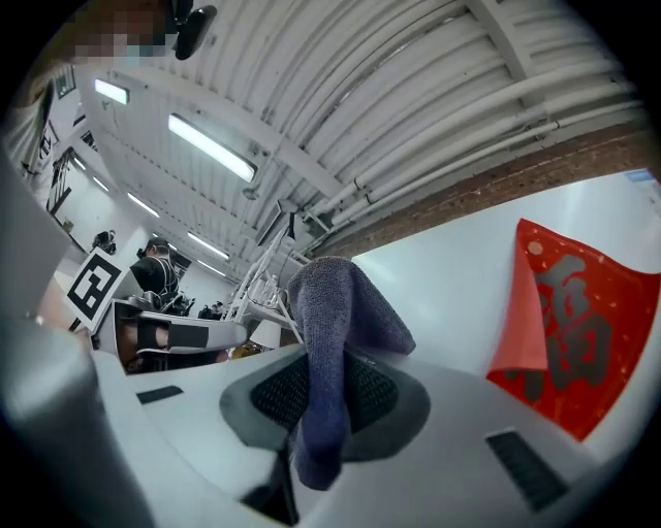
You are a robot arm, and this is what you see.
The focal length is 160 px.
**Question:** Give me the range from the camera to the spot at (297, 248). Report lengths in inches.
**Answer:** around 91.2 in

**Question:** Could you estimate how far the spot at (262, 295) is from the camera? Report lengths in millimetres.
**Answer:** around 1008 mm

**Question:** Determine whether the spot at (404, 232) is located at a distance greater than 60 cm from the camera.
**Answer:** yes

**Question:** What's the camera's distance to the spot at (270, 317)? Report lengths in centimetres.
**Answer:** around 98.7 cm

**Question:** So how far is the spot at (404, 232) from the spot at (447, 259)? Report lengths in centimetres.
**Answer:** around 105.9 cm

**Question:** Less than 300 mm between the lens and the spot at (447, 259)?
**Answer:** yes

